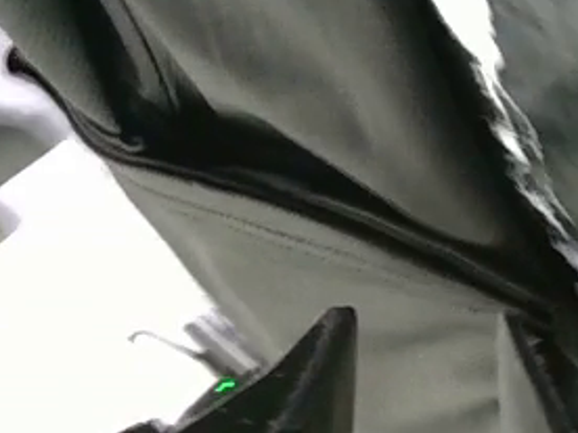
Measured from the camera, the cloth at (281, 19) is 131 mm away.
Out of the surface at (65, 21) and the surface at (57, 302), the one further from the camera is the surface at (57, 302).
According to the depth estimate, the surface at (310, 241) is 180 mm from the camera.
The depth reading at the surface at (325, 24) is 120 mm.
